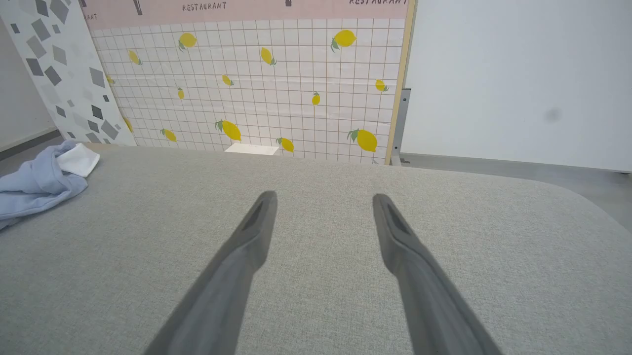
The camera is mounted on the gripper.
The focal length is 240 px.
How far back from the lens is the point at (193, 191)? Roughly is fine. Roughly 39 cm
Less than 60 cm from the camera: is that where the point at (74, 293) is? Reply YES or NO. YES
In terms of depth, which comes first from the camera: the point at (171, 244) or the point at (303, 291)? The point at (303, 291)
